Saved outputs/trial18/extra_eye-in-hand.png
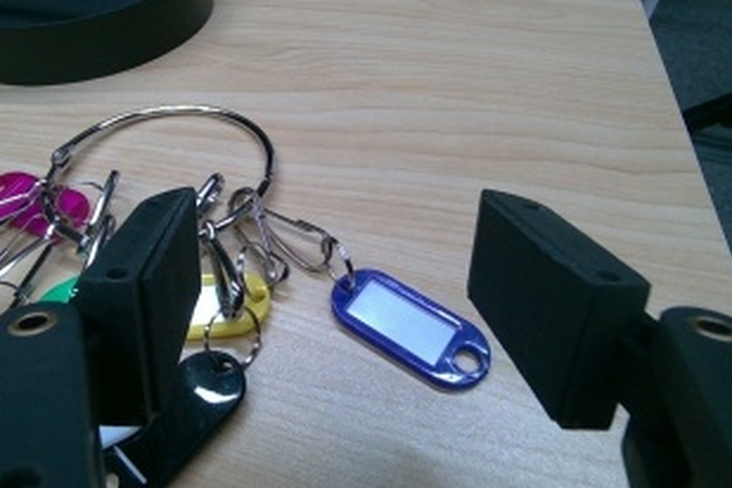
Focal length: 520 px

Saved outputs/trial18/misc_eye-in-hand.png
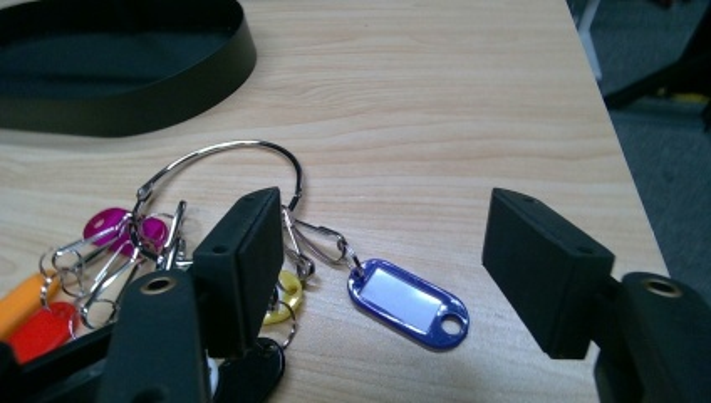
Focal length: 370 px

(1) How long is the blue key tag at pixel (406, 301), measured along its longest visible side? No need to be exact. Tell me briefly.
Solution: 0.05 m end to end.
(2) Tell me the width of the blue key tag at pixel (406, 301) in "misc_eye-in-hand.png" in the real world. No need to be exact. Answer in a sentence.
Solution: That'd be about 0.02 m.
